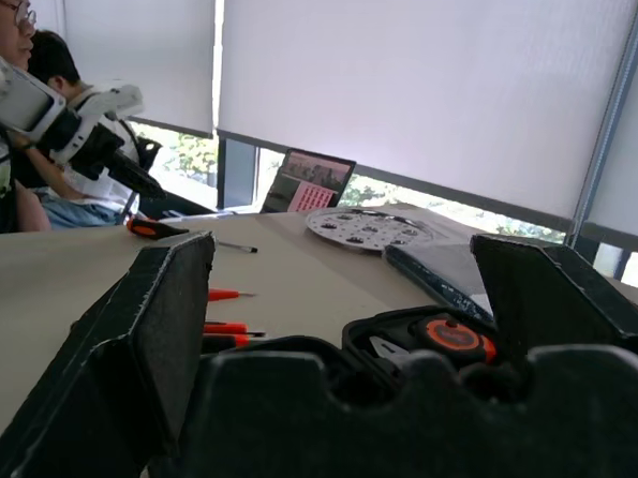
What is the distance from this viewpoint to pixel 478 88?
2.777ft

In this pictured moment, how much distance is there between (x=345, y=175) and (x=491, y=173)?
318 millimetres

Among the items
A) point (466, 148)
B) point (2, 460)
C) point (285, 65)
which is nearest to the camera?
point (2, 460)

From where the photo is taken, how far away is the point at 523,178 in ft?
2.631

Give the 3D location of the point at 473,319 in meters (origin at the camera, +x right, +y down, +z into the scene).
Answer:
(0.143, 0.075, 0.392)

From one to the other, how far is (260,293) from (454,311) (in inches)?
8.06

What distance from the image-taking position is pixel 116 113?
459 mm

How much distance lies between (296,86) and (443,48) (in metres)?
0.460

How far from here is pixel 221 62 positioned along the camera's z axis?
1443 millimetres

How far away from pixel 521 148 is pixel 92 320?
0.870m

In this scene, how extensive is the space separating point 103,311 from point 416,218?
0.821m

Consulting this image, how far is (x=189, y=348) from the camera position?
7.9 cm

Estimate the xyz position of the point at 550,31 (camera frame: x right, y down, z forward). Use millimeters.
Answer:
(416, -373, 750)

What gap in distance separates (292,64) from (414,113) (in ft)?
1.481

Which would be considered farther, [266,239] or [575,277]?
[266,239]

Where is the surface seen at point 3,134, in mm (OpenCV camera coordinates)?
(-312, -104, 411)

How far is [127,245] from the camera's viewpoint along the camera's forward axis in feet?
1.786

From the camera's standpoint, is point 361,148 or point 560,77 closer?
point 560,77

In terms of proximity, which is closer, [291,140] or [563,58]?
[563,58]

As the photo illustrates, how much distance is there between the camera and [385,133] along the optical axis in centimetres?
99.9

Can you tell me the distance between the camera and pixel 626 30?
2.219 feet

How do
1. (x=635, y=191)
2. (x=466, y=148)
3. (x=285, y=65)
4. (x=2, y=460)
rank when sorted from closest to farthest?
(x=2, y=460)
(x=635, y=191)
(x=466, y=148)
(x=285, y=65)

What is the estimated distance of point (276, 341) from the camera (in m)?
0.304
